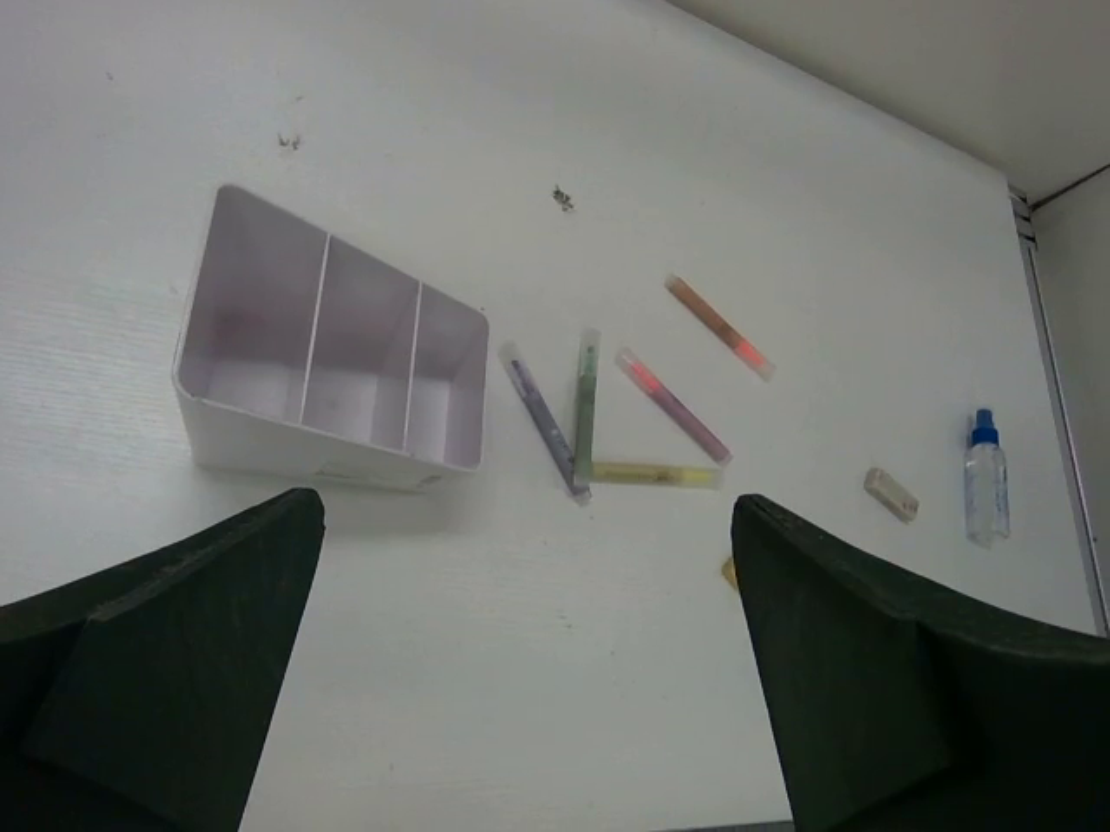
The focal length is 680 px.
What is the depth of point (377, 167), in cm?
45.4
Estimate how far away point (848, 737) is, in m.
0.09
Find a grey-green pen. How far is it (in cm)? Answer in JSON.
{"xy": [592, 338], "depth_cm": 49.3}
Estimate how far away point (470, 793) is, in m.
0.38
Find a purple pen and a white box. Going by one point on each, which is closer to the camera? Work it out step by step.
Purple pen: at (633, 368), depth ≈ 50.3 cm
White box: at (325, 364), depth ≈ 39.9 cm
Compare the depths: 39.9 < 50.3
Closer: white box
